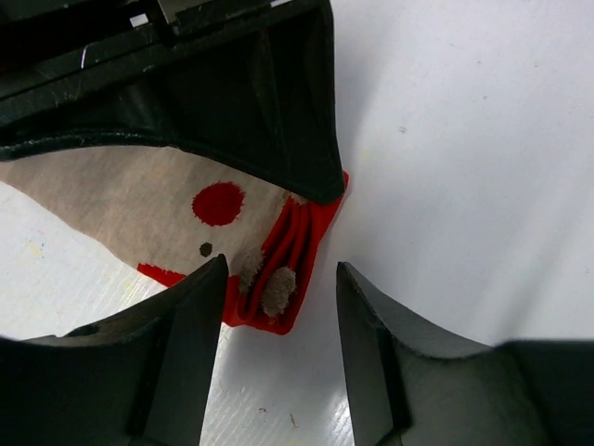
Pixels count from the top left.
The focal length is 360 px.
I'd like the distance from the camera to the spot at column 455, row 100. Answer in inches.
Approx. 7.1 inches
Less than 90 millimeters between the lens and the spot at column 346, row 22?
No
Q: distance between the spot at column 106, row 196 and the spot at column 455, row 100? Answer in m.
Approx. 0.175 meters
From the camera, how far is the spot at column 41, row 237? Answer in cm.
Approx. 17.8 centimeters
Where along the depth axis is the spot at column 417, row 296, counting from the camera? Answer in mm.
Approx. 169 millimeters
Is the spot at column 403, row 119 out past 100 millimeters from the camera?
Yes
